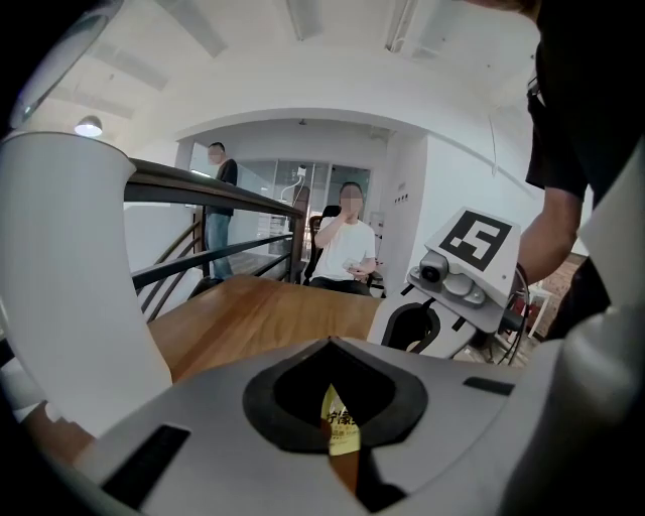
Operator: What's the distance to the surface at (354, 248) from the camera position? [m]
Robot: about 1.09 metres
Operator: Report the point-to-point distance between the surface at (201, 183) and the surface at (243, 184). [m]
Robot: about 4.13 metres
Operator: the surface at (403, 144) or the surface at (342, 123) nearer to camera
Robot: the surface at (403, 144)
